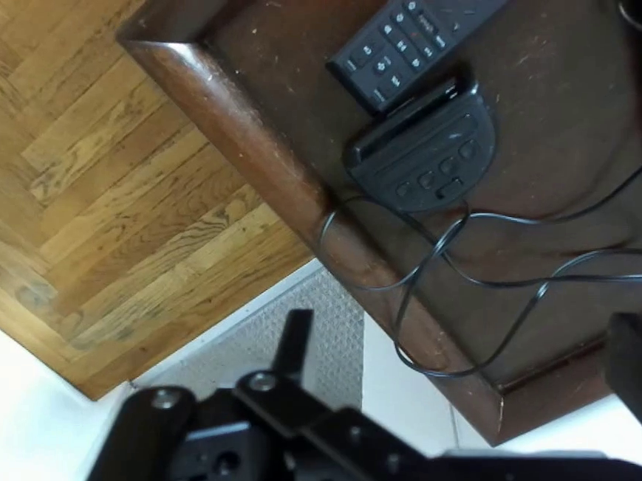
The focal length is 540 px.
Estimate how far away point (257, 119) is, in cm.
35.4
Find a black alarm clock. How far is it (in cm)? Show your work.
Location: (427, 153)
Endpoints: (367, 194), (489, 113)
Span in the image = sqrt((489 - 367)**2 + (194 - 113)**2) = 146 px
True span ~ 8.9 cm
Depth = focal length * true span / span in the image = 540 * 8.9 / 146 = 32.9 cm
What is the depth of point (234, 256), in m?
1.244
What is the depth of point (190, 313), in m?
1.345
